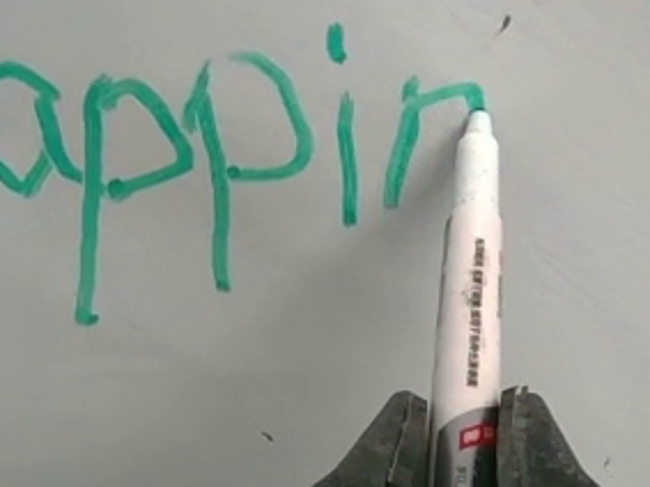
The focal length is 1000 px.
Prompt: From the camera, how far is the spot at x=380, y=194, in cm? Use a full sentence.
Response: The camera is separated from the spot at x=380, y=194 by 20.4 cm.

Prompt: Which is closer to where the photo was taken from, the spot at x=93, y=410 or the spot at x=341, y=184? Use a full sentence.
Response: Depth-wise, of the spot at x=93, y=410 and the spot at x=341, y=184, the nearer is the spot at x=341, y=184.

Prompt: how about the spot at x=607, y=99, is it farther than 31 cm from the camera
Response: No.

